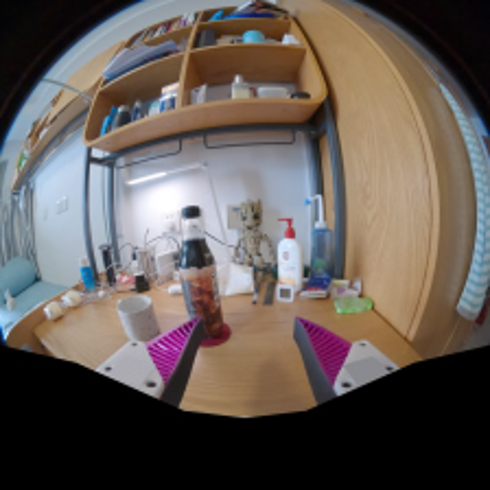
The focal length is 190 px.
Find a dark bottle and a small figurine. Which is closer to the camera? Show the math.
Dark bottle: at (197, 272), depth ≈ 29.6 cm
Small figurine: at (252, 239), depth ≈ 58.5 cm
Compare the depths: 29.6 < 58.5
Answer: dark bottle
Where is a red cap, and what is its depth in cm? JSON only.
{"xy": [289, 232], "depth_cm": 49.5}
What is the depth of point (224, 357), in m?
0.278
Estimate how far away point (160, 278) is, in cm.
62.4
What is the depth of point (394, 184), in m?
0.266
